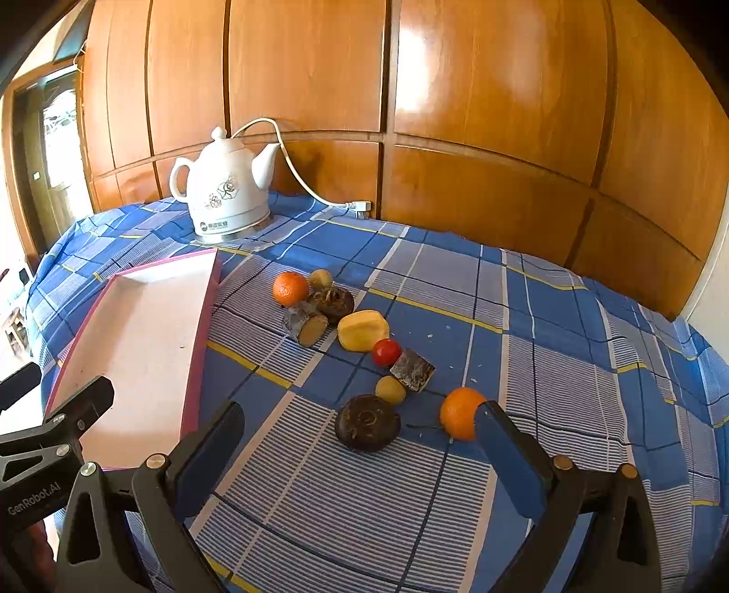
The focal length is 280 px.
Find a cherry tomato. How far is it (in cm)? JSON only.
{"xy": [386, 351], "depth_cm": 23.7}
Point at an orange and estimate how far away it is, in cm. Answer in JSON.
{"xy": [461, 402], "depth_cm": 18.2}
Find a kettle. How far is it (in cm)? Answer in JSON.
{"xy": [228, 182], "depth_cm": 36.8}
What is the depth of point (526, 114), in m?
0.295
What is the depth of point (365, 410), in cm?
18.7
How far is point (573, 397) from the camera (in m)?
0.216
